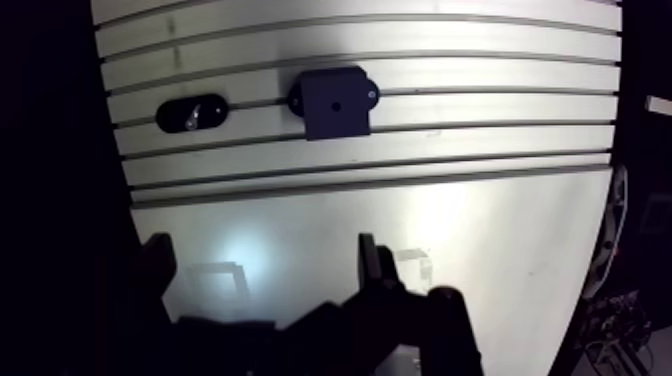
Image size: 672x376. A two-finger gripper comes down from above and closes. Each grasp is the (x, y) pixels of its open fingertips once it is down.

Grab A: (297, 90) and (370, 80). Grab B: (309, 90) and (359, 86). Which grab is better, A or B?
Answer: A

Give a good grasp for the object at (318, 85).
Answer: [[298, 106], [372, 99]]

